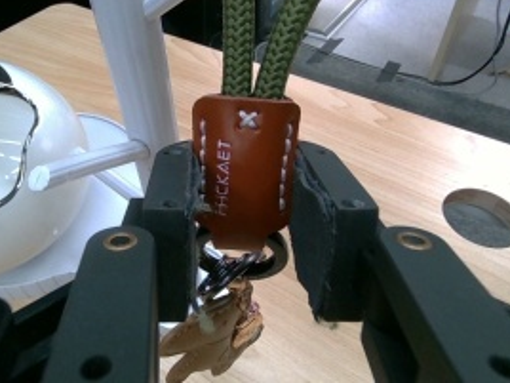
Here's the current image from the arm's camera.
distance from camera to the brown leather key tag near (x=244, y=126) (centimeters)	9.0
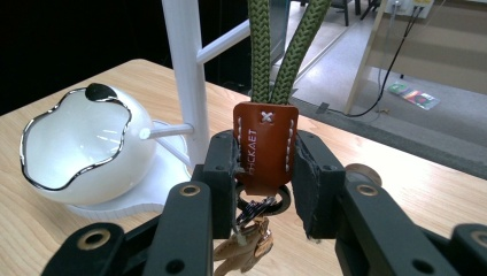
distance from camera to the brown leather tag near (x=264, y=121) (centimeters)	9.1
